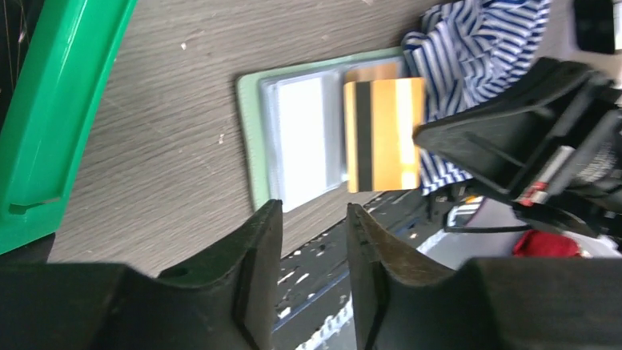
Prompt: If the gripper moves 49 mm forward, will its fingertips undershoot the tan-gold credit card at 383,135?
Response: Yes

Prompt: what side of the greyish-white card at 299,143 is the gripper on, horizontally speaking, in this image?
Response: Right

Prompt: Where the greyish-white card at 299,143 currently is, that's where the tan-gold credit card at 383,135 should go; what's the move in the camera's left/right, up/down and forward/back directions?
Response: Left by 60 mm / down by 6 mm / back by 11 mm

